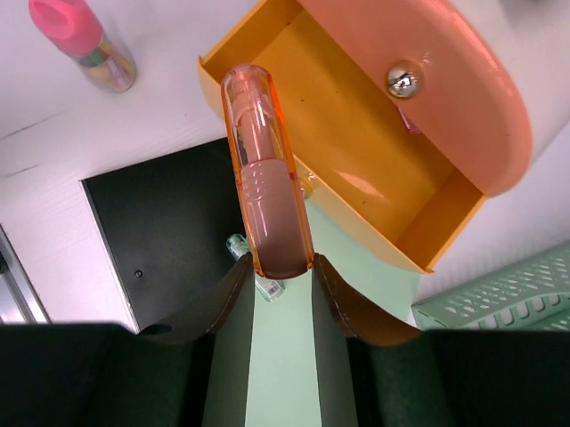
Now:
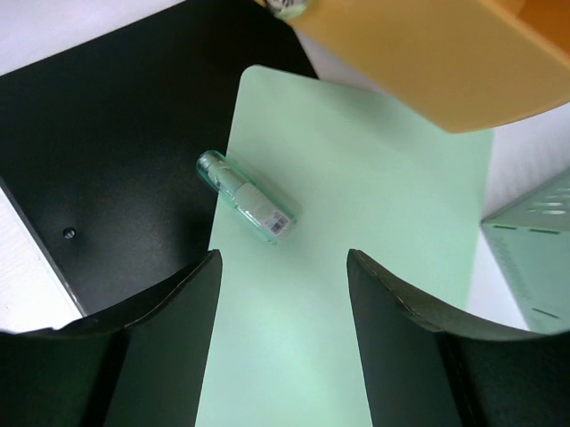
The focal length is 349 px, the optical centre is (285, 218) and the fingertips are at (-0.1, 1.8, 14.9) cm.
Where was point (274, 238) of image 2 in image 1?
[269, 298]
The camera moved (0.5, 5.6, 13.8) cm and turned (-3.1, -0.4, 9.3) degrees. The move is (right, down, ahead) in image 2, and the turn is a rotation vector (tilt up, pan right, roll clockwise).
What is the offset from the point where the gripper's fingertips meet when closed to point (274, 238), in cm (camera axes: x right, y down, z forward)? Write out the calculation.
Same point in image 1: (269, 298)
Lens distortion: small
Corrected for the turn = (269, 298) rotated by (3.1, 0.4, -9.3) degrees = (283, 280)
Disparity in y = 280 - 238 = 42 px
Pixels from centre = 280 - 218 = 62 px
Depth = (focal length * move down - pixels from centre * move ahead) / disparity = (349 * 5.6 - 62 * 13.8) / 42 = (1954.4 - 855.6) / 42 = 1098.8 / 42 = 26.2 cm
Right of the camera = (x - centre x) * depth / focal length = (274 - 285) * 26.2 / 349 = -0.8 cm
Down from the camera = (y - centre y) * depth / focal length = (238 - 218) * 26.2 / 349 = 1.5 cm
From the fingertips = (right, down, depth) - fingertips = (-0.8, 1.5, 26.2) - (-0.1, 1.8, 14.9) = (-0.7, -0.3, 11.3) cm
Would closing now pinch that exact spot? no
